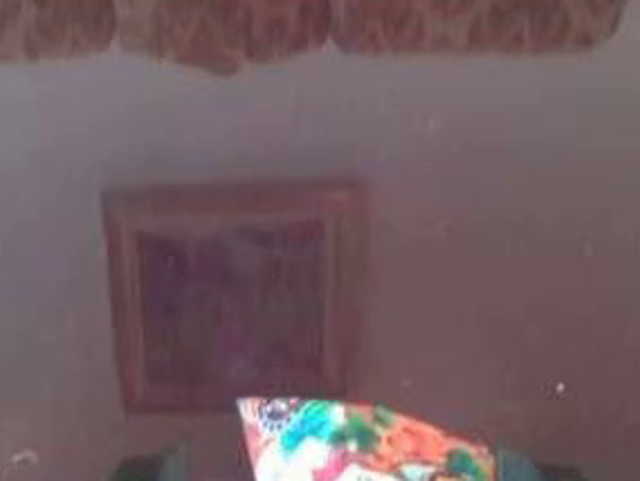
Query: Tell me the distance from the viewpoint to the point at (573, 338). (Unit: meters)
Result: 0.359 m
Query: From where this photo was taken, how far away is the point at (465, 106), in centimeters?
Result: 54.4 cm
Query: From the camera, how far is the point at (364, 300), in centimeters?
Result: 37.7 cm
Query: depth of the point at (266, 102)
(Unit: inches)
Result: 21.5 in
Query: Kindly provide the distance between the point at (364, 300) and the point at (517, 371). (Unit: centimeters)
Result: 8.1 cm
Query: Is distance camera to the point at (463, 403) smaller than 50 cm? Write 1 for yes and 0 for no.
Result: 1
